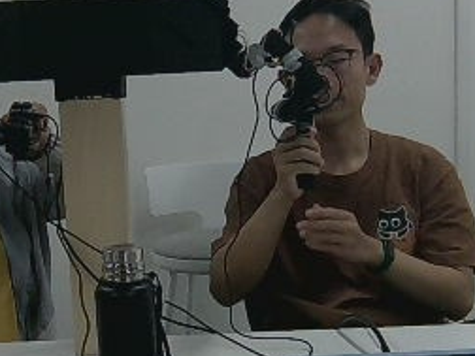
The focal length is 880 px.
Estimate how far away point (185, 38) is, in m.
1.280
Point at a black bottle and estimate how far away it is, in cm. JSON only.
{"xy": [134, 347], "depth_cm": 101.7}
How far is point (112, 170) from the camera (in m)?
1.310
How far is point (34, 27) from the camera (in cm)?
129.2
